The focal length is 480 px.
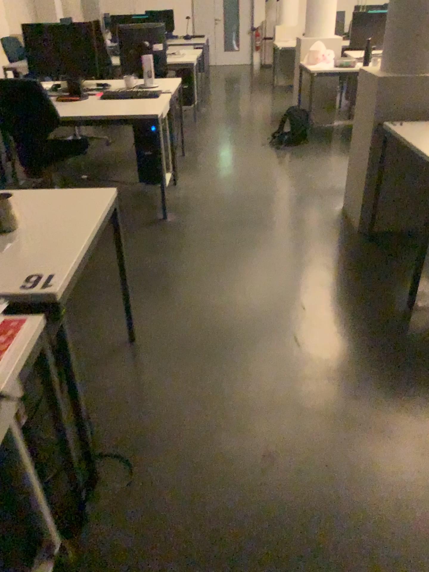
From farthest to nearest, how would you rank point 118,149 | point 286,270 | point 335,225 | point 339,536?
point 118,149 → point 335,225 → point 286,270 → point 339,536

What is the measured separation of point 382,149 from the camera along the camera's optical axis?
297 cm

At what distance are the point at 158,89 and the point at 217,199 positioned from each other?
97 cm

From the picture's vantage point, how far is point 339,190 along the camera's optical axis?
3965 millimetres

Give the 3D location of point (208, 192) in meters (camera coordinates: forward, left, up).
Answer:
(3.94, 0.05, 0.72)

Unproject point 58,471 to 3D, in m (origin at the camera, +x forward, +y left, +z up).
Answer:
(1.50, 0.49, -0.60)

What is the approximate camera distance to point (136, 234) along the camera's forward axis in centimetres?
327

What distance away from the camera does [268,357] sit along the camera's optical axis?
210cm

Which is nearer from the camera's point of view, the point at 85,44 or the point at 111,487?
the point at 111,487

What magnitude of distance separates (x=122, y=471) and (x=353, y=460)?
0.78 meters

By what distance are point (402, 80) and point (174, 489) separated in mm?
2488

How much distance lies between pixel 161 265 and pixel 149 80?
195cm

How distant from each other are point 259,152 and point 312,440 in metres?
3.71

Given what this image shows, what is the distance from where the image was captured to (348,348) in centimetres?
214

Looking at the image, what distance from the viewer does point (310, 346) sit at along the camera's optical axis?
7.10ft

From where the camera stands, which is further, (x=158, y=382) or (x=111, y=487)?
(x=158, y=382)

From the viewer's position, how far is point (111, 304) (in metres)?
2.51

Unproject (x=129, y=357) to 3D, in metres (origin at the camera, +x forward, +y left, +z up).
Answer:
(2.11, 0.37, -0.34)

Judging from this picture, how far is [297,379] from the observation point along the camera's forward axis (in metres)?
1.98

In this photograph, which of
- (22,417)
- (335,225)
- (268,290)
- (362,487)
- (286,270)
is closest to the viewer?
(22,417)

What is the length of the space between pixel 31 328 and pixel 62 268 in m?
0.28

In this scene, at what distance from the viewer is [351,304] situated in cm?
245

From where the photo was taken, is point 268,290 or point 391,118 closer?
point 268,290
